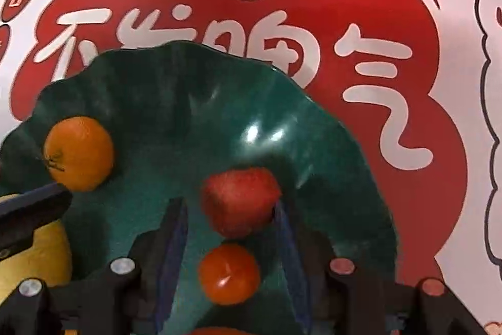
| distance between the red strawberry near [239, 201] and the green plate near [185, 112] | 62 mm |
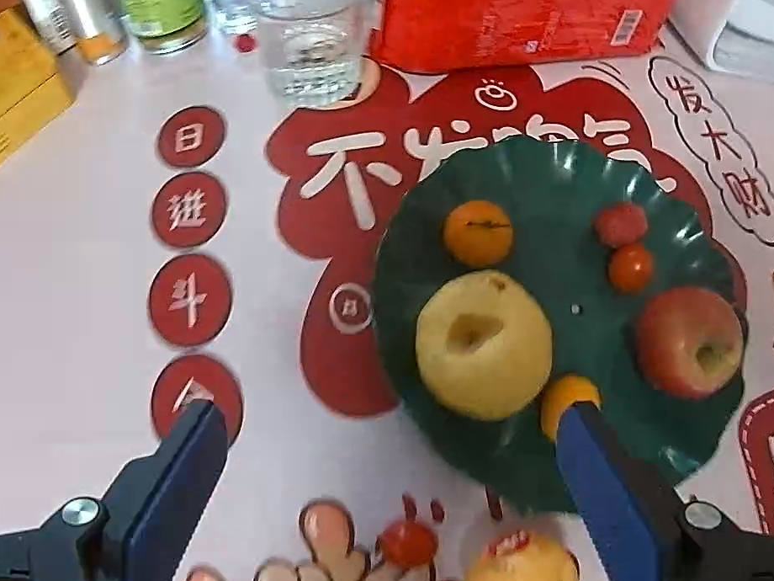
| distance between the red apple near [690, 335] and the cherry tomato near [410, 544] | 180 mm |
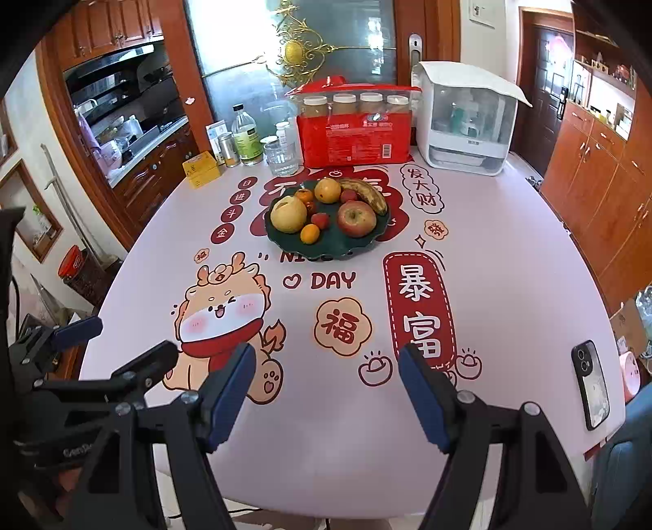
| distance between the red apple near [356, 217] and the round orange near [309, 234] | 87 mm |
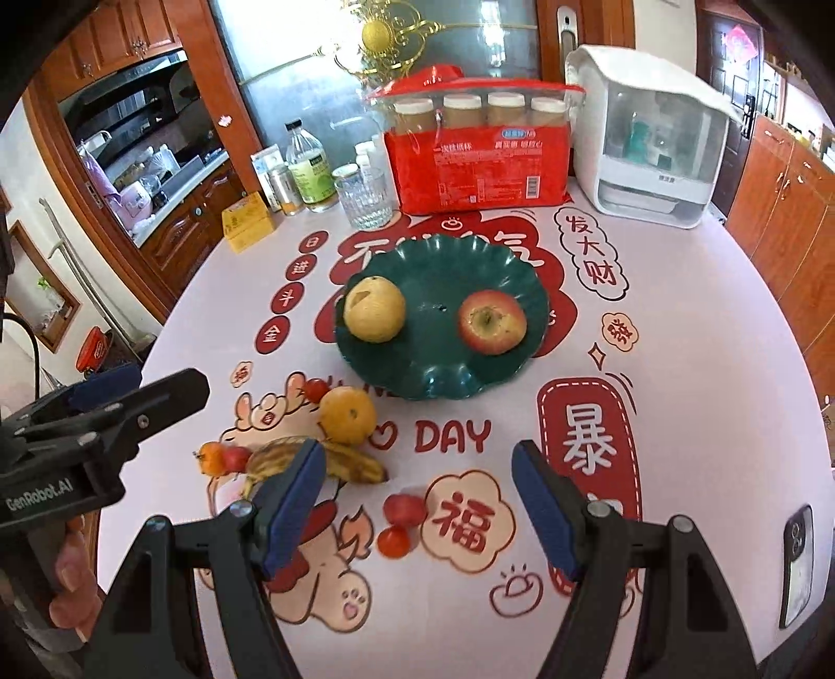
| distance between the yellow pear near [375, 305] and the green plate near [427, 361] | 79 mm |
